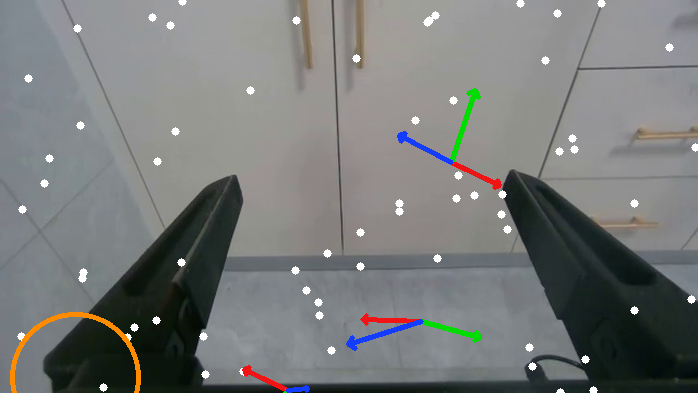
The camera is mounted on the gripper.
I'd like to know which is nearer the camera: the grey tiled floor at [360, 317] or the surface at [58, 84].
the surface at [58, 84]
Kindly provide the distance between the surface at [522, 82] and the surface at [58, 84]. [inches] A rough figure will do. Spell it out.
thirty inches
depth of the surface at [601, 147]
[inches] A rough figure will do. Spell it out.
twenty-eight inches
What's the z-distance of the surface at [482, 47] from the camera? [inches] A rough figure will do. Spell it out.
twenty-three inches
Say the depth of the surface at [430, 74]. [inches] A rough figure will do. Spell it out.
twenty-four inches
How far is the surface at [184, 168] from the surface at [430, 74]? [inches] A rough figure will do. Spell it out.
twenty inches
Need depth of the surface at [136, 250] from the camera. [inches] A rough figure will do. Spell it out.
thirty inches
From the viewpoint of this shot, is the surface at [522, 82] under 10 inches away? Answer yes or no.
no
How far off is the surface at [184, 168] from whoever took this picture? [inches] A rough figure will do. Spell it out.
twenty-eight inches
